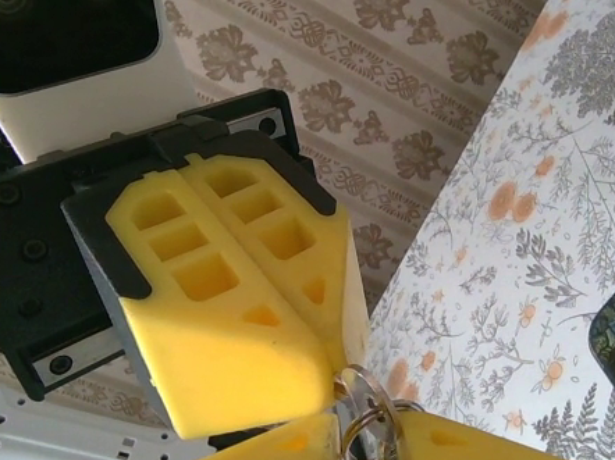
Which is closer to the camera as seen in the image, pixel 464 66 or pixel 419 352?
pixel 419 352

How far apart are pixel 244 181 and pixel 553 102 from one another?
432 millimetres

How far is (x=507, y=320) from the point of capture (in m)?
0.406

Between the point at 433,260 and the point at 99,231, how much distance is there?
490 mm

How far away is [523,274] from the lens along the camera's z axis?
1.347ft

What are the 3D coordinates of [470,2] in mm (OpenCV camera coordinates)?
(203, -285, 658)

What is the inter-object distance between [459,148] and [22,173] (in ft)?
2.116

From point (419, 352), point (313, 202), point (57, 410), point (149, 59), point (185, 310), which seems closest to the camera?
point (185, 310)

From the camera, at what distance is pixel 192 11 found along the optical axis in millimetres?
646

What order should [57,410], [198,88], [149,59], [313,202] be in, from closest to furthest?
[313,202] → [149,59] → [57,410] → [198,88]

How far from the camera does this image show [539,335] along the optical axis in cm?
36.3

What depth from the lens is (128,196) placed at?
0.123 meters

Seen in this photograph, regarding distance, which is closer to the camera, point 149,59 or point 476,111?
point 149,59

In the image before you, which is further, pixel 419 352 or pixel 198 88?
pixel 198 88

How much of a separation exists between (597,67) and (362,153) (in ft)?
1.068

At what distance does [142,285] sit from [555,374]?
308mm

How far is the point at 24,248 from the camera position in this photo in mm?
139

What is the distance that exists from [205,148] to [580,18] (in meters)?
0.488

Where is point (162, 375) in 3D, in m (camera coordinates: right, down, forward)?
(-0.027, 0.027, 0.103)

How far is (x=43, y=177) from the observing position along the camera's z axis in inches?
5.32

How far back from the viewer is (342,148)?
0.703 metres

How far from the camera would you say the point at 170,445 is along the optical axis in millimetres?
436

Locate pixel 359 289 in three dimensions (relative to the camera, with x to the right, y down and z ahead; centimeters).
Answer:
(1.1, 1.3, 11.6)
